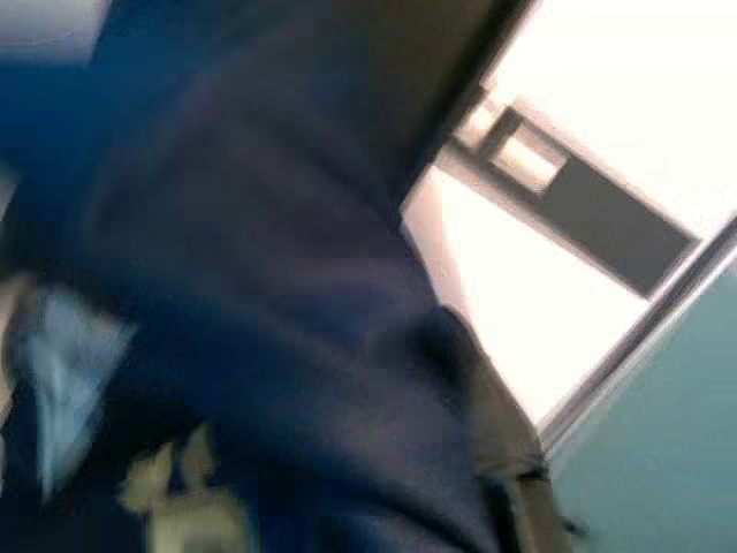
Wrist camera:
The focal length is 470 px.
Query: Checking: how far is the spot at pixel (431, 505) from my camera right now? A rough figure will do.
Result: roughly 6 cm
Query: Camera-to-spot at pixel (504, 484) range? A rough figure will do.
Result: roughly 6 cm
